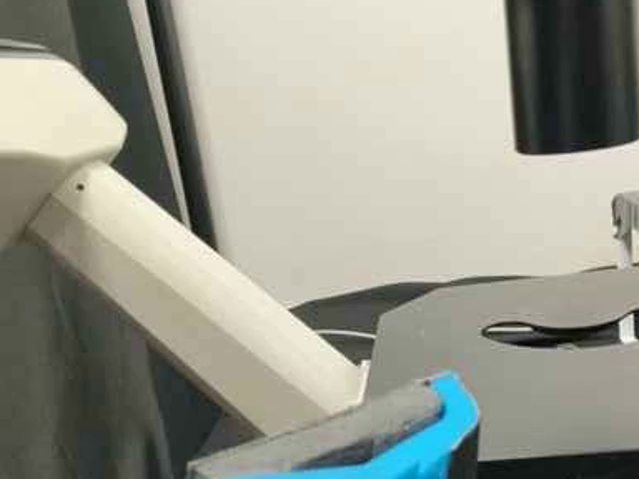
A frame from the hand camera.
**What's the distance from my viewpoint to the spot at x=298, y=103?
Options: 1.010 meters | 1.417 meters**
1.010 meters

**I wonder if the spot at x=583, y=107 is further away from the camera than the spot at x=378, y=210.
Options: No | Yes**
No

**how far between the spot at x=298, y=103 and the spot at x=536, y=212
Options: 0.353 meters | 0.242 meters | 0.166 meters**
0.353 meters

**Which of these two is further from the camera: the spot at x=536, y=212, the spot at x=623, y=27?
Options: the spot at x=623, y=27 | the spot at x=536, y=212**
the spot at x=536, y=212

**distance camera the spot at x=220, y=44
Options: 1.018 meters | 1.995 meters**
1.018 meters

